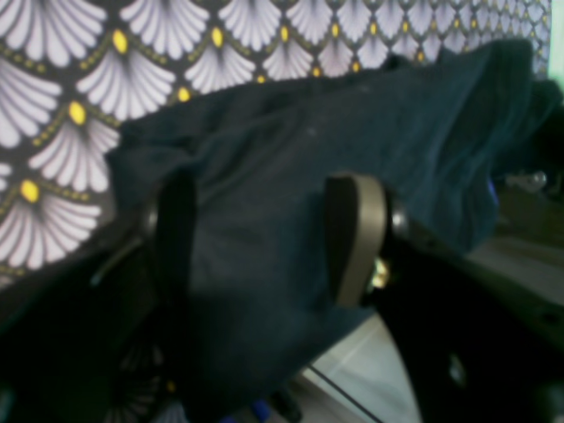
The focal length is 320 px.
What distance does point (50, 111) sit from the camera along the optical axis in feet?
0.298

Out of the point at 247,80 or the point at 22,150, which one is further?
the point at 247,80

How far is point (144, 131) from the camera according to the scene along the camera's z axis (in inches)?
4.16

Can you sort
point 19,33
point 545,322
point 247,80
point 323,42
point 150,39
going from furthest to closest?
1. point 323,42
2. point 247,80
3. point 150,39
4. point 19,33
5. point 545,322

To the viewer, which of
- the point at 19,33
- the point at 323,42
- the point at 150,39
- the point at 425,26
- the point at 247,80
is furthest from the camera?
the point at 425,26

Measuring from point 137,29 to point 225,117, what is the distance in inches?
1.58

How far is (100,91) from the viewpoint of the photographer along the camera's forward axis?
3.92 inches

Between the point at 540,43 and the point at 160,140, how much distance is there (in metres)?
0.517

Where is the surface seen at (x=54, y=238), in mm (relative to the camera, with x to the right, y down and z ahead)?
(-73, 9, 97)

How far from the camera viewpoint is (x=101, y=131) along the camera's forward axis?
102 millimetres

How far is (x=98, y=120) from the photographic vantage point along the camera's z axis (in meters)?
0.100

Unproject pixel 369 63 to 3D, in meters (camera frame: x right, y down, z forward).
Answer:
(0.050, -0.086, 0.188)

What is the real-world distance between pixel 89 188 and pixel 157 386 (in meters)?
0.085

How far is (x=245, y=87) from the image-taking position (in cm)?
12.9

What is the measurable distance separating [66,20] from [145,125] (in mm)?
36

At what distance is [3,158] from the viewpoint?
0.279 ft

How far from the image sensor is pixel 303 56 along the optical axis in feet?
0.504

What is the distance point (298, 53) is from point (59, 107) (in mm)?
105

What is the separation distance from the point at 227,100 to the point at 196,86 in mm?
13

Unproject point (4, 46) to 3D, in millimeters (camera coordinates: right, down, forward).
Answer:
(-75, -45, 81)

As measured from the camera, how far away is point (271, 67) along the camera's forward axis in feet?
0.458

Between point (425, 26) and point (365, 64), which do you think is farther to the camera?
point (425, 26)

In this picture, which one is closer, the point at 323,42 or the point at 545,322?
the point at 545,322
